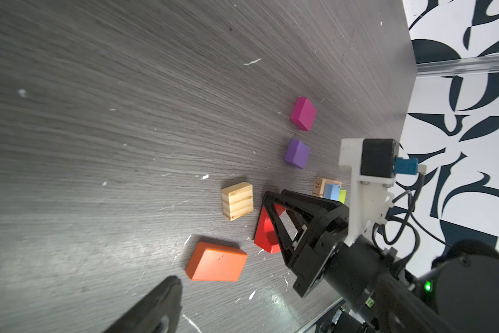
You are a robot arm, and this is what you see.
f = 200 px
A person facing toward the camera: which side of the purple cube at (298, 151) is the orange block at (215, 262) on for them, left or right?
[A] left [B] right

B

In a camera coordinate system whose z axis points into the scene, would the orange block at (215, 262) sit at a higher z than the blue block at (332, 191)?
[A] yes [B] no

B

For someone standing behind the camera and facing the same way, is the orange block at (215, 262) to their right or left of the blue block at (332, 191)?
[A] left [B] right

A

